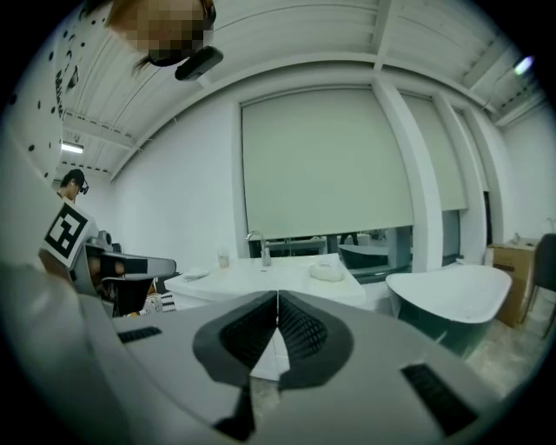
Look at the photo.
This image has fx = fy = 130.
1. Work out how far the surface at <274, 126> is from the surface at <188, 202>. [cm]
about 116.3cm
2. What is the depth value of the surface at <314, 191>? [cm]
about 107.4cm
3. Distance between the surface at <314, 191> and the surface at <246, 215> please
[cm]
about 65.6cm
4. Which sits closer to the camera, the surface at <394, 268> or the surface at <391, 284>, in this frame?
the surface at <391, 284>
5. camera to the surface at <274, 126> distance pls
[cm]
about 114.7cm
